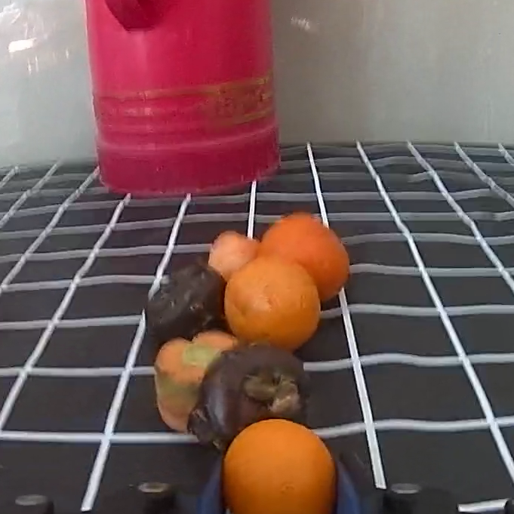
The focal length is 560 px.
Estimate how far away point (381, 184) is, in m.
0.394
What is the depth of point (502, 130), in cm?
50.2
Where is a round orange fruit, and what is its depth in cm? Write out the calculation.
Location: (274, 304)
Endpoints: (225, 292), (320, 312)
Span in pixels = √((320 - 225)² + (312 - 292)²) = 97 px
Physical span ≈ 3.7 cm
Depth = focal length × physical span / span in pixels = 560 × 3.7 / 97 = 21.4 cm
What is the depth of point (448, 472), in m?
0.170
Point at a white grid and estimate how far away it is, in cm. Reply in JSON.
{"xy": [395, 195], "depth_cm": 37.7}
